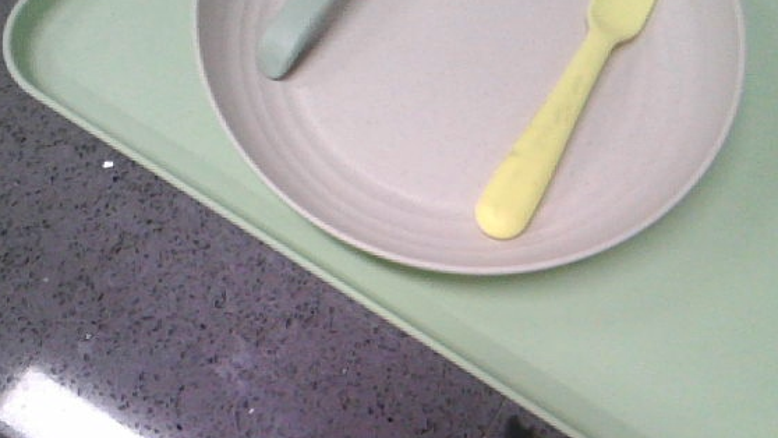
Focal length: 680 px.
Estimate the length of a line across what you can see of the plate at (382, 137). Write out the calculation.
Actual span ≈ 19.4 cm
Opposite edges: (226, 129), (728, 129)
Span in the image = 728 - 226 = 502 px
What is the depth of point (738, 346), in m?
0.277
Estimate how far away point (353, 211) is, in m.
0.278
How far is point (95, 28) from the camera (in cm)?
30.4
